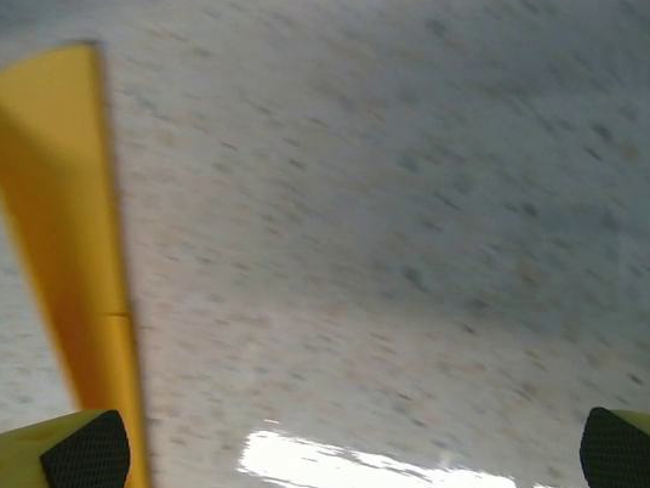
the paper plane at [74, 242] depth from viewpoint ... 18.6 cm.
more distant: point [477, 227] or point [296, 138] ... Point [296, 138].
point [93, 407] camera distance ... 18.2 cm.
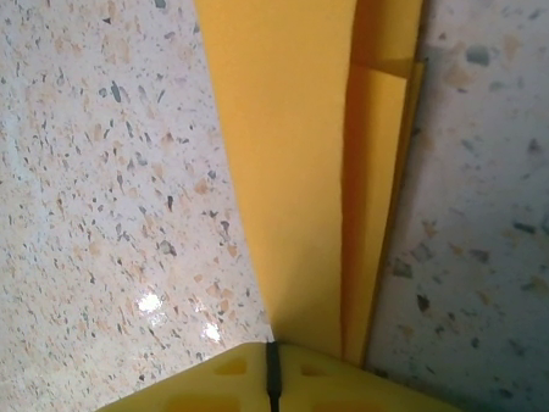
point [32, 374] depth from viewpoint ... 20.5 cm.
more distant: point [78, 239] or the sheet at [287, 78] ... Point [78, 239].
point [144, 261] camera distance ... 12.0 cm.
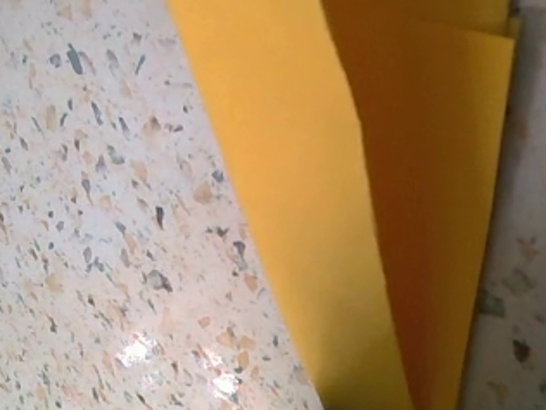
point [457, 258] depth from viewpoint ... 7.0 cm.
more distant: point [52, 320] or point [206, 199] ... Point [52, 320].
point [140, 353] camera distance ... 12.4 cm.
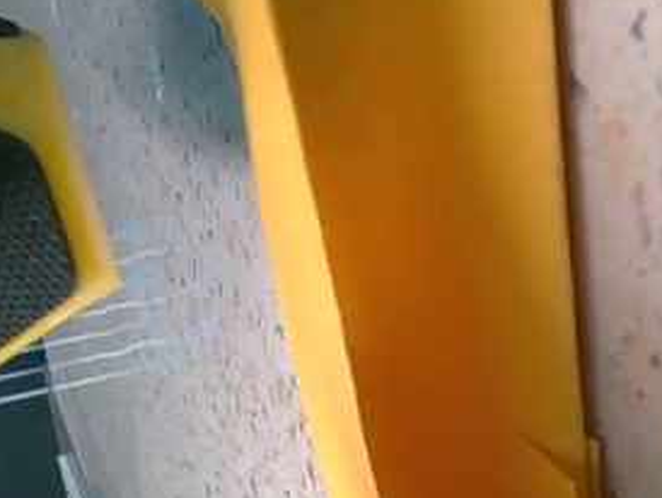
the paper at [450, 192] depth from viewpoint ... 7.6 cm.
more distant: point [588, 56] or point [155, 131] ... Point [155, 131].
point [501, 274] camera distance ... 7.3 cm.
